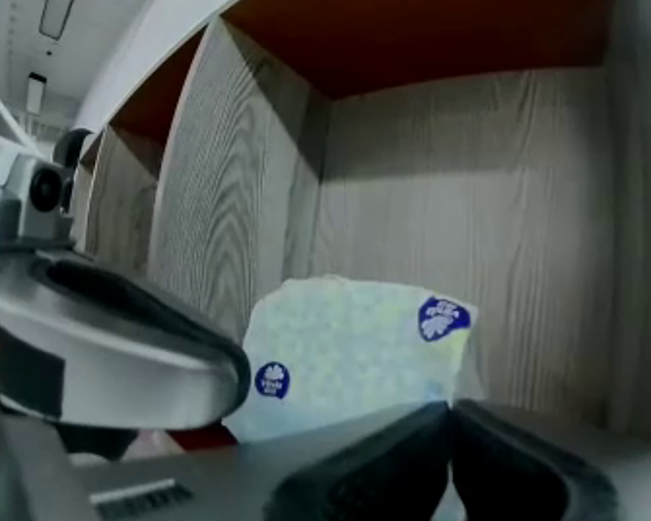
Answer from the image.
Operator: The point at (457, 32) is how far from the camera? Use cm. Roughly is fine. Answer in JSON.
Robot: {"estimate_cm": 15}
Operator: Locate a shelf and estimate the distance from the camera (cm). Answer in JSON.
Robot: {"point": [479, 177], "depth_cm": 18}
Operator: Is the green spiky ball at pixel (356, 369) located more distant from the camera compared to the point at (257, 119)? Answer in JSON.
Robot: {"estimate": null}
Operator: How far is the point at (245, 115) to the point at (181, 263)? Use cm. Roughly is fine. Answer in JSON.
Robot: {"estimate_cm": 11}
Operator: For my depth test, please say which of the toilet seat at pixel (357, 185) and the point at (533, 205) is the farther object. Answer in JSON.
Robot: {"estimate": null}
